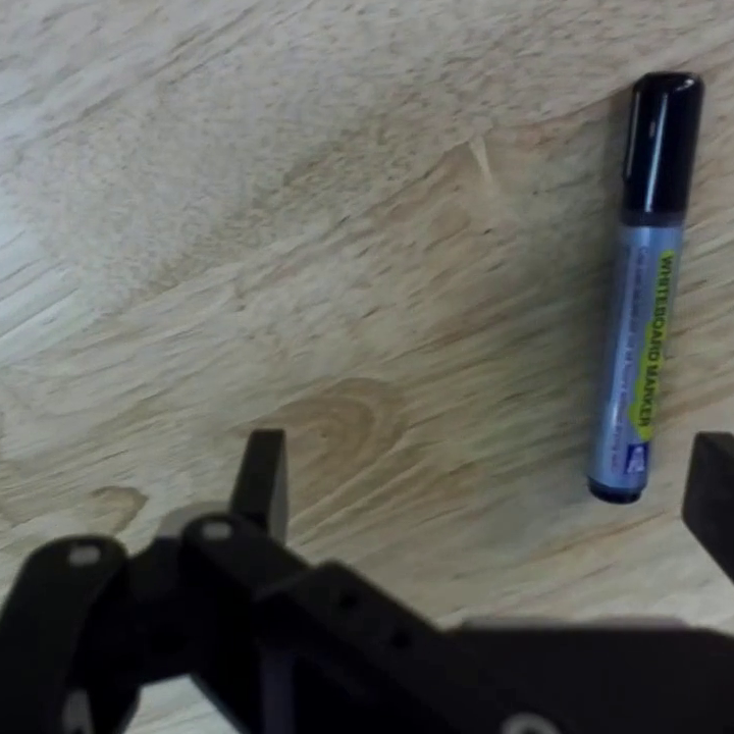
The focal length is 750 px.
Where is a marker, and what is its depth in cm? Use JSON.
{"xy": [662, 108], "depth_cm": 19.6}
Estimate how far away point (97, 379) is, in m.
0.24
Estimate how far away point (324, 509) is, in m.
0.26
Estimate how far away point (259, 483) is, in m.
0.14
